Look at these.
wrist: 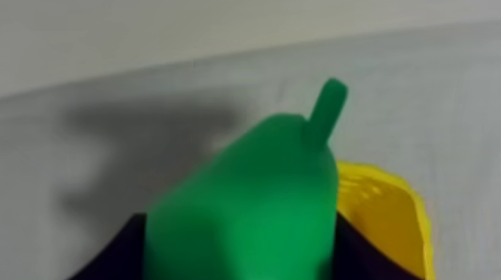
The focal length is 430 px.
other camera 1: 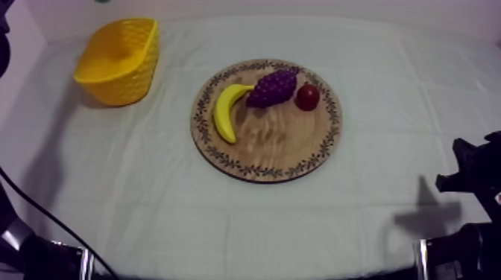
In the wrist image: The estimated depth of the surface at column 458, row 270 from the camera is 346 mm.
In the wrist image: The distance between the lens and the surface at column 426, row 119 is 379 mm.
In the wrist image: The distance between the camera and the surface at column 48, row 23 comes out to 345 mm.
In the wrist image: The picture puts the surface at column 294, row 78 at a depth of 406 mm.
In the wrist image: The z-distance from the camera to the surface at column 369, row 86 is 394 mm.
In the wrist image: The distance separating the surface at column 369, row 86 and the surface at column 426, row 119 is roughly 63 mm.
